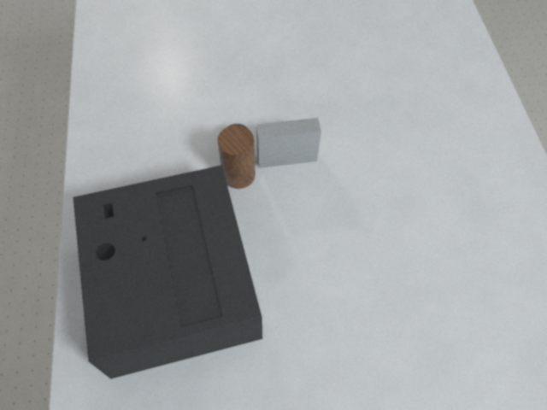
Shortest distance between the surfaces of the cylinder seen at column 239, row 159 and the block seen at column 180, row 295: 17 mm
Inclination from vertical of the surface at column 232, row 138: 90 deg
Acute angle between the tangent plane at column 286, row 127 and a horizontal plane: 0 deg
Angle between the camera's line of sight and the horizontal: 60 deg
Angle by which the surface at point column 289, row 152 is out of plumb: 0 deg
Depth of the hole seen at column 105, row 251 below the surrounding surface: 19 mm
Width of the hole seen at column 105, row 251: 19 mm
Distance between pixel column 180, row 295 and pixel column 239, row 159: 166 mm
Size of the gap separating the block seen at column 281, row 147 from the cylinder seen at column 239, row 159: 6 mm
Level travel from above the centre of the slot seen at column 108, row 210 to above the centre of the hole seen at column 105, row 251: 45 mm
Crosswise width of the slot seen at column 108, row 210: 9 mm
